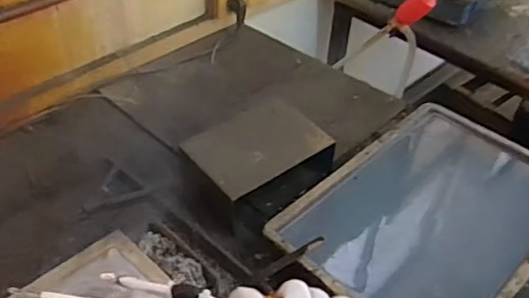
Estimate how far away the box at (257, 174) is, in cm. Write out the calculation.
Edges: (213, 202), (320, 128)
Real span ≈ 20.9 cm
Span in pixels = √((320 - 213)² + (202 - 128)²) = 130 px
Focal length ≈ 560 px
Distance from the camera = focal length · real span / span in pixels = 560 · 20.9 / 130 = 90.0 cm
